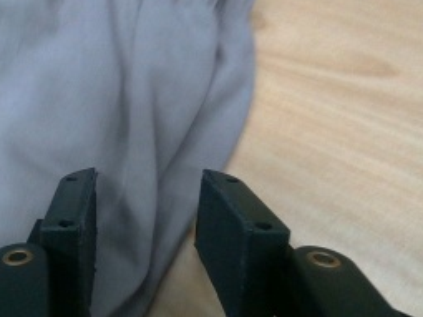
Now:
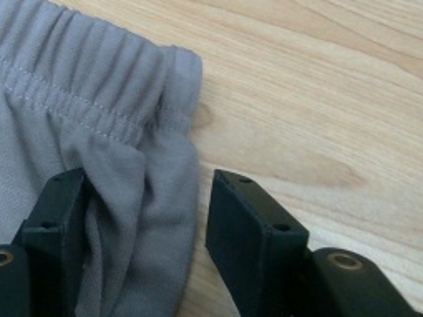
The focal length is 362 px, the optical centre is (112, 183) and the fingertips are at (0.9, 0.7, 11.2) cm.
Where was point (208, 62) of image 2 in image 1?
out of view
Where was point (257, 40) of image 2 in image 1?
out of view
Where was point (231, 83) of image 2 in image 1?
out of view
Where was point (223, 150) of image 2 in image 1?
[275, 45]
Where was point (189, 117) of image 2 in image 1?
[249, 11]
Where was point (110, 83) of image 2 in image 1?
out of view
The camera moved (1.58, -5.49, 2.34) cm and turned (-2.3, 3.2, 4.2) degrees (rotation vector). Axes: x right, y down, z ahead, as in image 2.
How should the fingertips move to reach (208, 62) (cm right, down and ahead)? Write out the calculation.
In image 1: out of view, so can't triangulate
Depth by eye ≈ 13.6 cm
Right of the camera = (x − centre x) × depth / focal length = (208 − 112) × 13.6 / 362 = 3.6 cm
Down from the camera = (y − centre y) × depth / focal length = (62 − 183) × 13.6 / 362 = -4.5 cm
Offset = (right, down, depth) − fingertips = (3.6, -4.5, 13.6) − (0.9, 0.7, 11.2) = (2.7, -5.2, 2.4) cm
Between the fingers? no
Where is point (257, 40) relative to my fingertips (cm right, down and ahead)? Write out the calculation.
In image 1: out of view, so can't triangulate
Depth by eye ≈ 13.8 cm
Right of the camera = (x − centre x) × depth / focal length = (257 − 112) × 13.8 / 362 = 5.5 cm
Down from the camera = (y − centre y) × depth / focal length = (40 − 183) × 13.8 / 362 = -5.5 cm
Offset = (right, down, depth) − fingertips = (5.5, -5.5, 13.8) − (0.9, 0.7, 11.2) = (4.6, -6.2, 2.6) cm
Between the fingers? no
